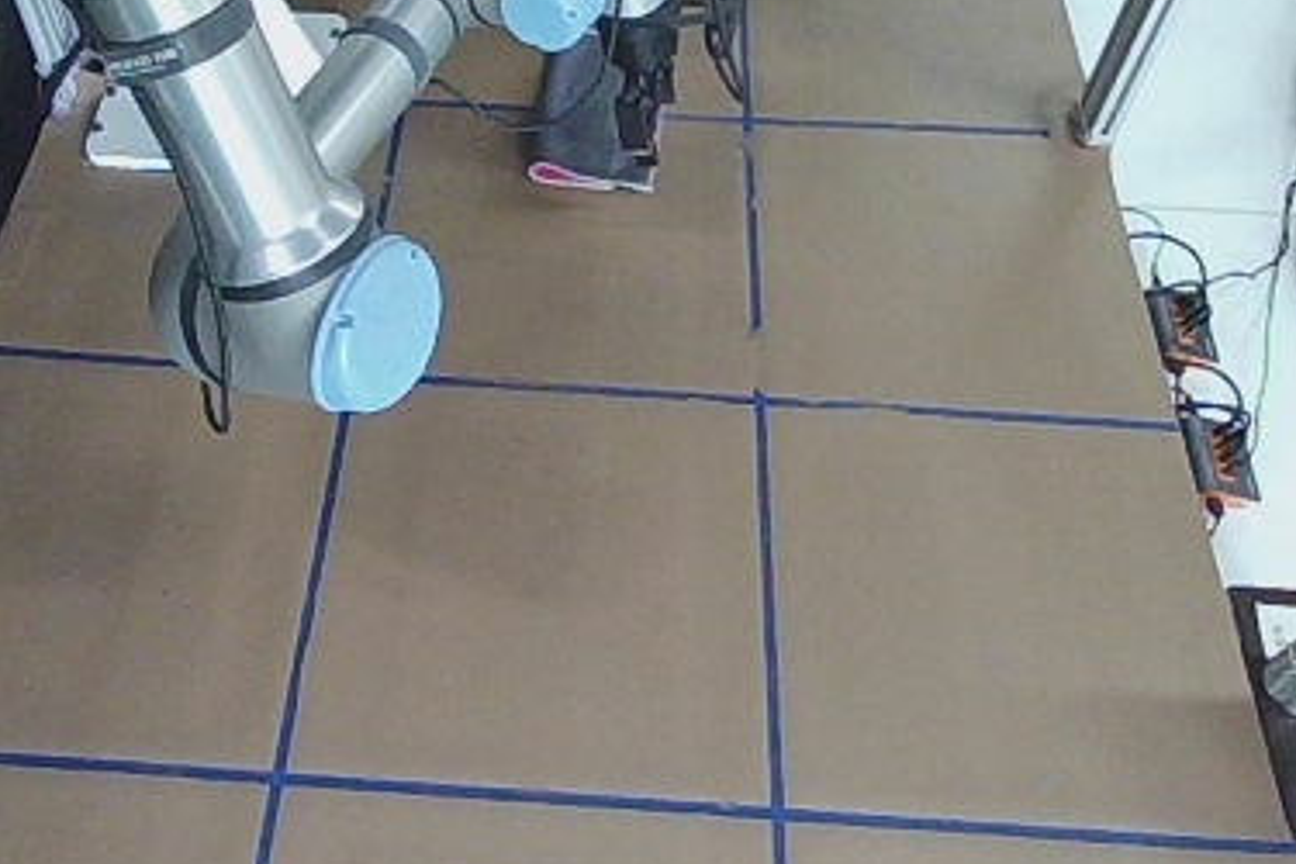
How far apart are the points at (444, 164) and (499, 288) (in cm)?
19.7
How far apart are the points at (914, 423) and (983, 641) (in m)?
0.230
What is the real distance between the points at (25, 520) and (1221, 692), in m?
1.052
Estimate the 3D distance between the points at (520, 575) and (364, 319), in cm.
40.2
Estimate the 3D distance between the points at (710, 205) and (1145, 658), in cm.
62.8
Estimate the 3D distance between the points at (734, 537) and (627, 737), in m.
0.217
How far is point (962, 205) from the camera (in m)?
1.400
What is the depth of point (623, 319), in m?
1.304
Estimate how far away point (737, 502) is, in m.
1.180
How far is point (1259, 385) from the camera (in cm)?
137.3
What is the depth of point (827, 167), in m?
1.433
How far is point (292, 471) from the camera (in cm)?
119.4
